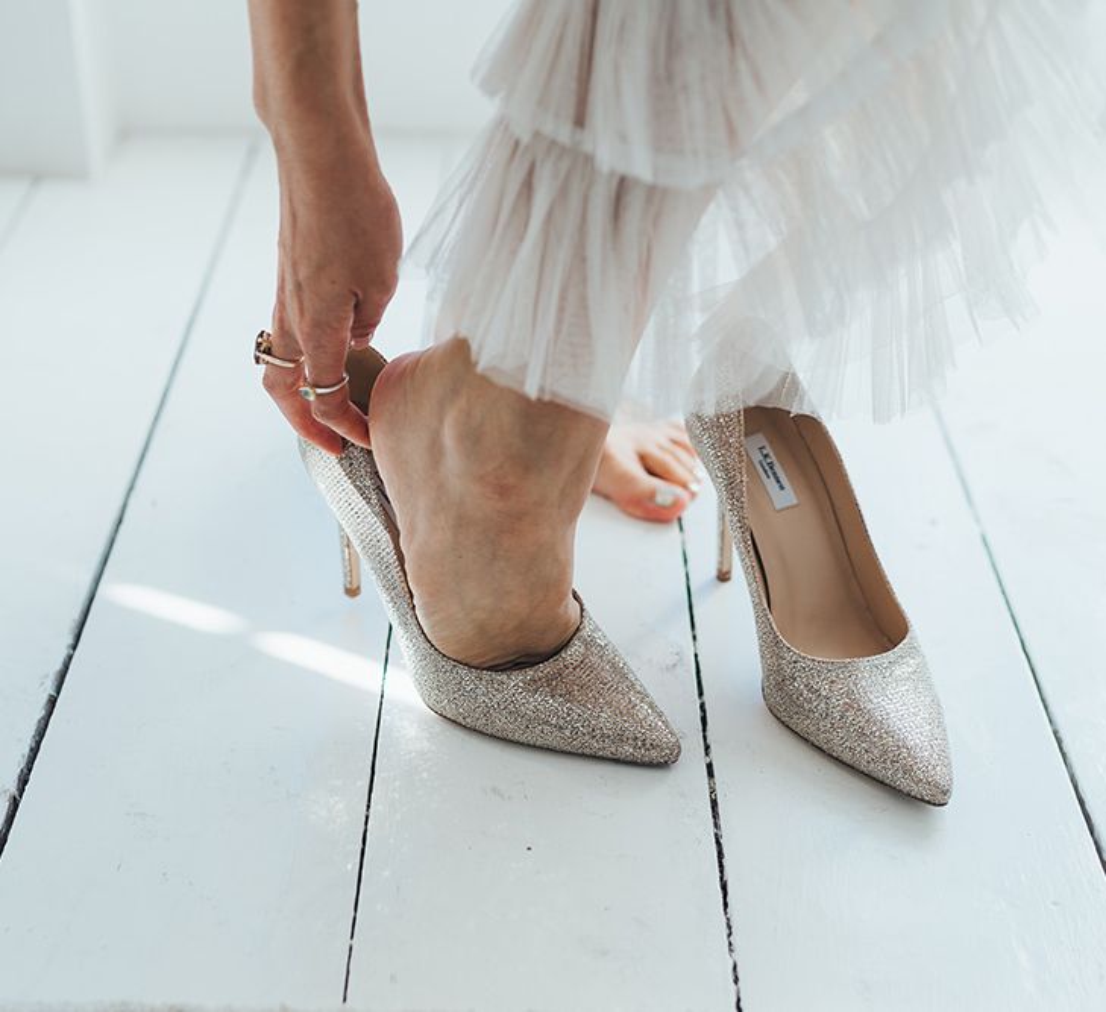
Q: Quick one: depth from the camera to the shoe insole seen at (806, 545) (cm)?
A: 112.0 cm.
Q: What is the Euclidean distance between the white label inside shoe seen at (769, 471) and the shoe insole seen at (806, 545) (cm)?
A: 4.1 cm.
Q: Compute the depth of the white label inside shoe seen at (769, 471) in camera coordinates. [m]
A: 1.132 m.
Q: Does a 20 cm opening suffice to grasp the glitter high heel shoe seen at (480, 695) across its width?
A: Yep.
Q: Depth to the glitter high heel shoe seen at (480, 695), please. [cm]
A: 104.1 cm.
